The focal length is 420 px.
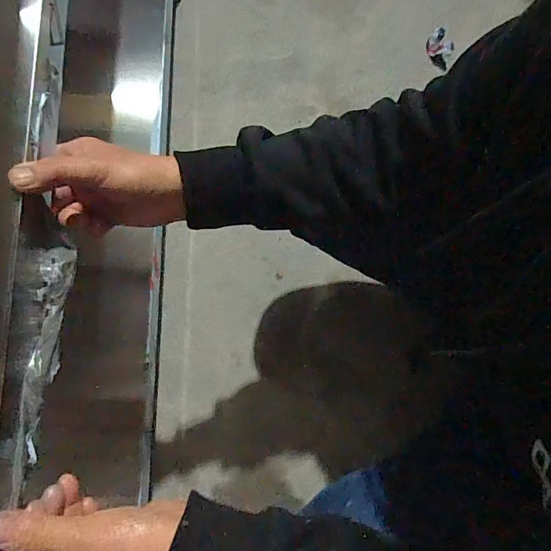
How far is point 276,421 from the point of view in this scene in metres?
0.695

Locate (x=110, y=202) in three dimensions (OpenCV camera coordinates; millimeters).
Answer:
(-126, -56, 317)

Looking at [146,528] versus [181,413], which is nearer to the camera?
[146,528]

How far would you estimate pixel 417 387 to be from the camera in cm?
66.7

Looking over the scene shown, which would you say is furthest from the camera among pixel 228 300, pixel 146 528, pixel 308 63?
pixel 308 63

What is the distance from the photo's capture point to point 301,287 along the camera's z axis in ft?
2.402

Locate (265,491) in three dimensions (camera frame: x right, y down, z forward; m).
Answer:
(-0.016, 0.338, 0.662)

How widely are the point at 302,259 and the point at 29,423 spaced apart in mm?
515

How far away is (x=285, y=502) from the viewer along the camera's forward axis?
657mm

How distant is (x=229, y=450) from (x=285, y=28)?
80.7 centimetres

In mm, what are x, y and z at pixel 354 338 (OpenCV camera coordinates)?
(131, 104, 697)

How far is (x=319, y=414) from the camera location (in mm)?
692

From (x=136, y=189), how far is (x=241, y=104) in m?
0.555

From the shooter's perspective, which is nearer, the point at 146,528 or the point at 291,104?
the point at 146,528

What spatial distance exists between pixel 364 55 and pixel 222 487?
831 millimetres

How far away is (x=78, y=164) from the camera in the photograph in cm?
28.9

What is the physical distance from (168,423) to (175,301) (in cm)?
20.3

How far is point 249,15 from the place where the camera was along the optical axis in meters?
0.858

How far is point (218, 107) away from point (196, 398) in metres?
0.527

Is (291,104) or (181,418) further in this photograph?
(291,104)

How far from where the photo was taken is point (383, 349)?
2.253ft

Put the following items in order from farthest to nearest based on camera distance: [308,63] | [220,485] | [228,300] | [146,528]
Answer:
[308,63], [228,300], [220,485], [146,528]

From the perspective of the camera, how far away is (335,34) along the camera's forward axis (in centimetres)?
85.0
